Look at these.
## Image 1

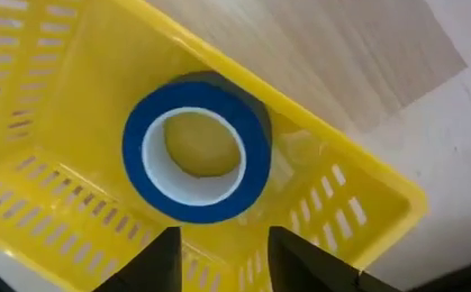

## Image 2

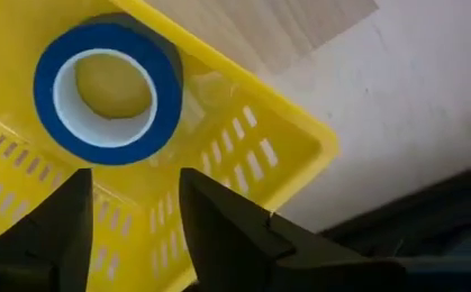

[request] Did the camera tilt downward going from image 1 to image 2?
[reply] yes
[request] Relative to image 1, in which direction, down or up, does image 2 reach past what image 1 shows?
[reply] down
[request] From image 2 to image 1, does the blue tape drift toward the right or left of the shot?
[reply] right
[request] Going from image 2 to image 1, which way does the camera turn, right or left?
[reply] left
